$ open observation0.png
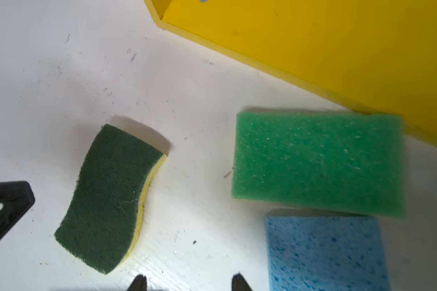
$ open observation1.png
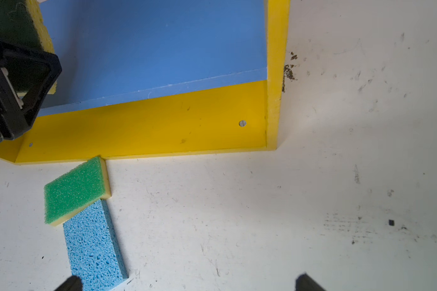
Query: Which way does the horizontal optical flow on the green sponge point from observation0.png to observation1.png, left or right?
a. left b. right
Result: a. left
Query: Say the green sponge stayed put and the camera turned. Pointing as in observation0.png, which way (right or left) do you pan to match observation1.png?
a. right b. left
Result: a. right
